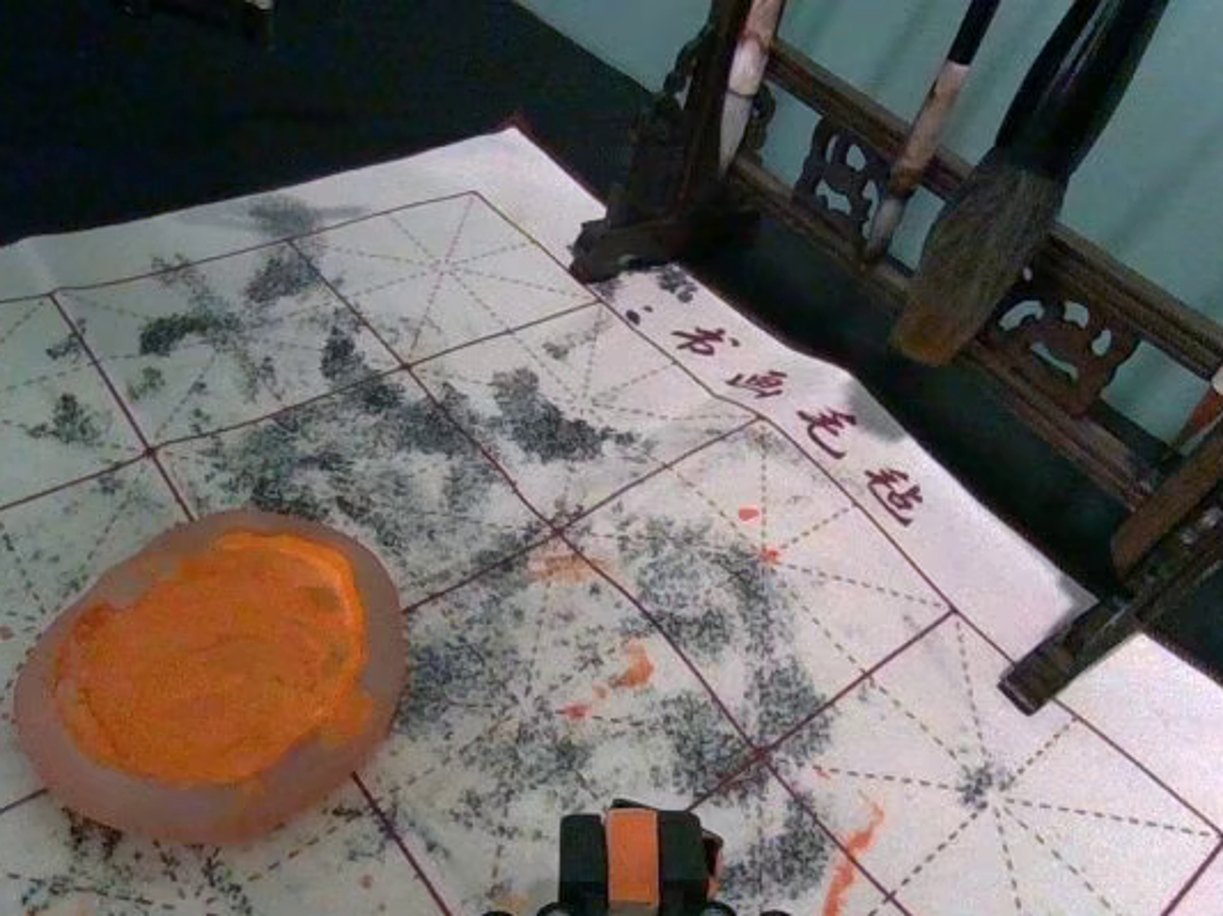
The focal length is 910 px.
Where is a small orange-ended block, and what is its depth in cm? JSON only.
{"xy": [636, 864], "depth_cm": 14.9}
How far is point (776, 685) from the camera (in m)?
0.28
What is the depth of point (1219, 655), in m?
0.31
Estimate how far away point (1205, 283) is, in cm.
35.8
